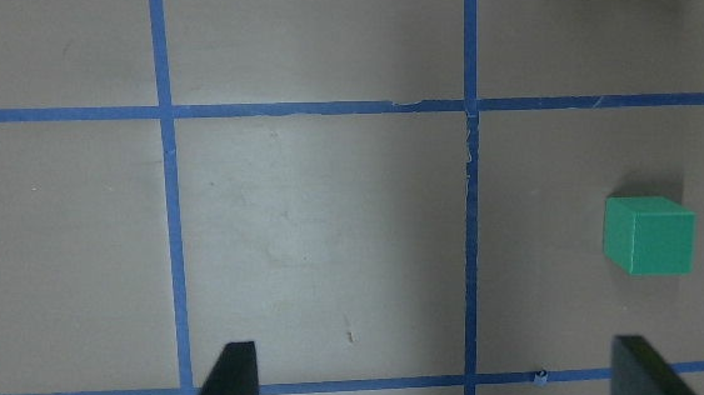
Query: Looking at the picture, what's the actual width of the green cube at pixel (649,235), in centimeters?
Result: 7 cm, roughly.
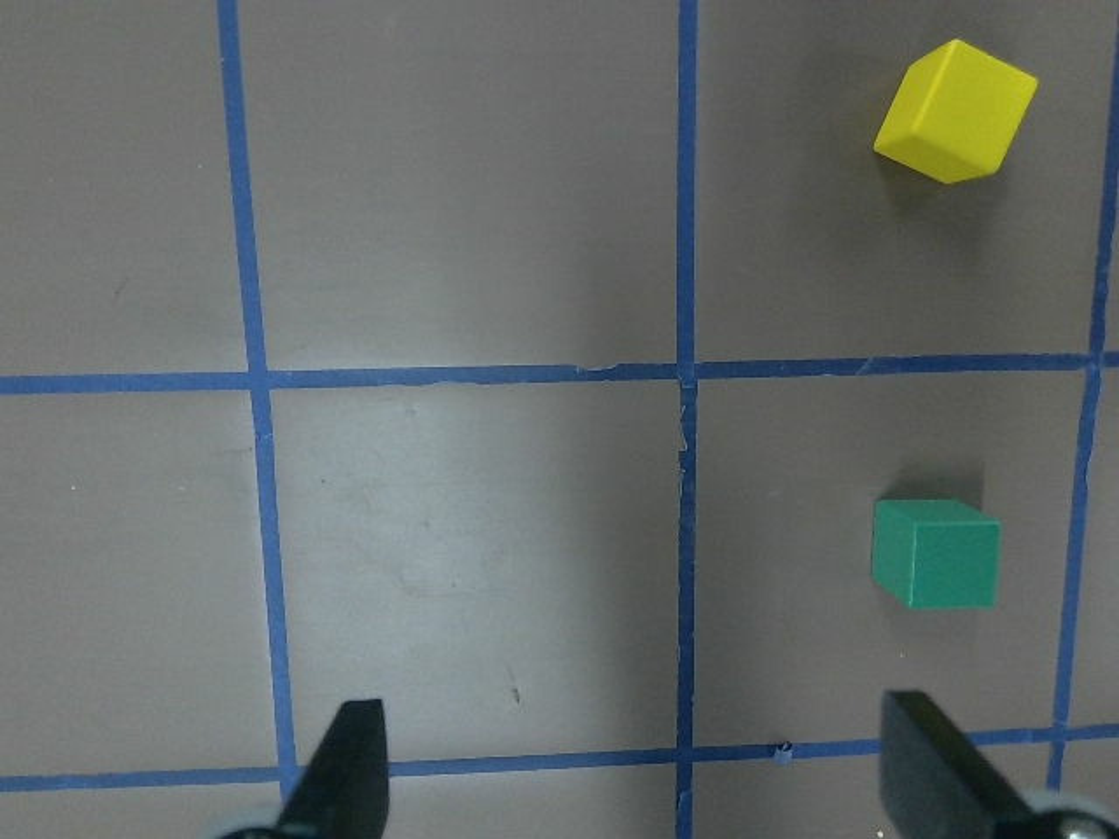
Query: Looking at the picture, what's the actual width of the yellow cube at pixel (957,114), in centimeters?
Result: 7 cm, roughly.
